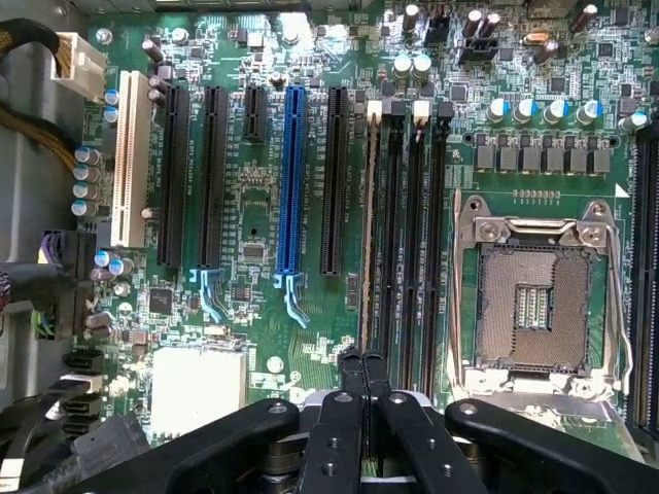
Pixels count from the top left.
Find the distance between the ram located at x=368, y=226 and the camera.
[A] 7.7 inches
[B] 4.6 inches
[A] 7.7 inches

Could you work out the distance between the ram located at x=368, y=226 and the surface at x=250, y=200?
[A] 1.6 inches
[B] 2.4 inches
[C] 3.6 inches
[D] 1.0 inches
[B] 2.4 inches

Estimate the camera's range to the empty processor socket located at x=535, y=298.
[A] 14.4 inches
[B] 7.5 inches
[B] 7.5 inches

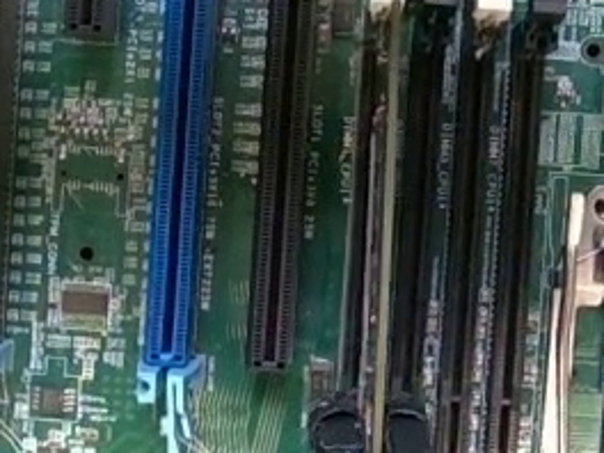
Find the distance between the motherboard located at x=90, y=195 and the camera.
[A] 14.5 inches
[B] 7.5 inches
[B] 7.5 inches

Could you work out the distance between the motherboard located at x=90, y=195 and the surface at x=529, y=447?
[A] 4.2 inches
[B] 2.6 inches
[A] 4.2 inches

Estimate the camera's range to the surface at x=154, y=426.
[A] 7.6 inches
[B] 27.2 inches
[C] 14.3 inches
[A] 7.6 inches

